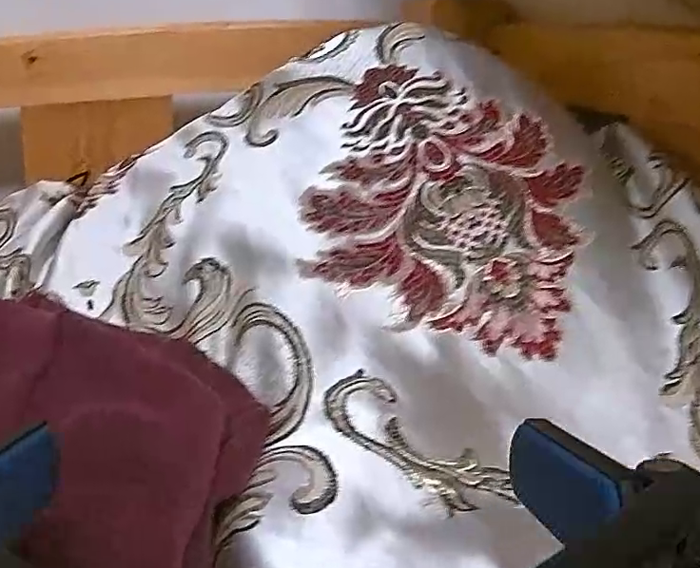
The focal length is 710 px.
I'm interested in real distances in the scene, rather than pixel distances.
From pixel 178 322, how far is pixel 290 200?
0.08 meters

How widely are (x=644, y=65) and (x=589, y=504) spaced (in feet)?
1.12

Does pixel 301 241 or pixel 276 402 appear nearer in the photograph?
pixel 276 402

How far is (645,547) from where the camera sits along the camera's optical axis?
7.2 centimetres

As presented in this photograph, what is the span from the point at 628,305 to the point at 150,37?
14.90 inches

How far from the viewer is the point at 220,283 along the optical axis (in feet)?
1.07

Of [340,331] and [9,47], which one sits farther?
[9,47]

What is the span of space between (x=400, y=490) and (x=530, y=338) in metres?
0.11

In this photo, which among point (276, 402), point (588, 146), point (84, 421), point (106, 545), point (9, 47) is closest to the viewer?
point (106, 545)

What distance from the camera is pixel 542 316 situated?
12.33 inches

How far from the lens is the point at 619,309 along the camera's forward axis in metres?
0.32

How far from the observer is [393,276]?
0.32 meters

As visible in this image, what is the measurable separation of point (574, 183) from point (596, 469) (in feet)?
0.95

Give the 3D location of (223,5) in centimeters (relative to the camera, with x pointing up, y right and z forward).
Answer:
(23.6, -10.5, 55.8)

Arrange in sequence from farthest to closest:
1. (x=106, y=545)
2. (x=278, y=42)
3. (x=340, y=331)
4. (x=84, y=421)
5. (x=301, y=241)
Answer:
(x=278, y=42) > (x=301, y=241) > (x=340, y=331) > (x=84, y=421) > (x=106, y=545)

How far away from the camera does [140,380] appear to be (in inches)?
9.22

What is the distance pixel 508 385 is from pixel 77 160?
1.205ft

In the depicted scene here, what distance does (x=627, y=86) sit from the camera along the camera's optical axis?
0.39m

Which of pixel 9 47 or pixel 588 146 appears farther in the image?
pixel 9 47

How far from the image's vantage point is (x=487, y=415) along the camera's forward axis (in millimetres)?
274

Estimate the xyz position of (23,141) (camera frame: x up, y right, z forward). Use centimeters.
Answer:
(10.7, -24.4, 48.2)

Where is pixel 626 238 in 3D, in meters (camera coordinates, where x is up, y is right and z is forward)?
(0.022, 0.144, 0.347)

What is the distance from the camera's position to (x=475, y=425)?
0.27 m
